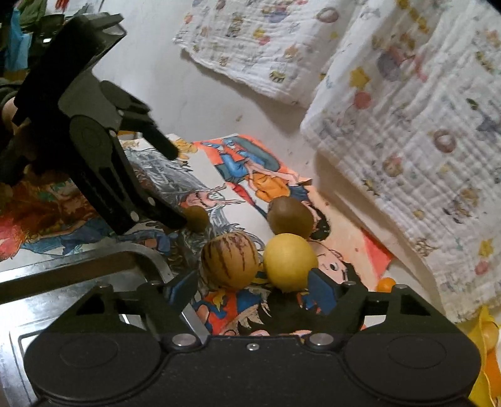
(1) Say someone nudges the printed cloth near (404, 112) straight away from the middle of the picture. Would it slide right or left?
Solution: right
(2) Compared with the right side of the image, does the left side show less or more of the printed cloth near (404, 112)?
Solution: less
